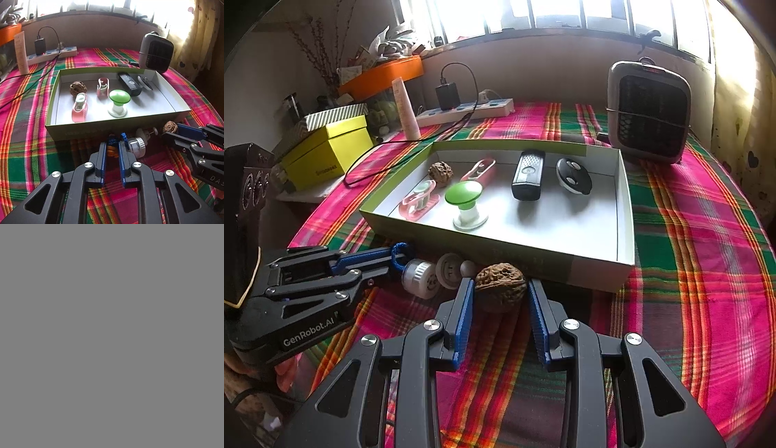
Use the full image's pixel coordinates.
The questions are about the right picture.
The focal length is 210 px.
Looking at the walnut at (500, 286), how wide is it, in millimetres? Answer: Probably around 28 mm.
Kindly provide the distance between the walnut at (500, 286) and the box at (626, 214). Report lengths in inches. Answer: ~4 in
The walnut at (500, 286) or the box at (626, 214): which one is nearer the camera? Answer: Should be the walnut.
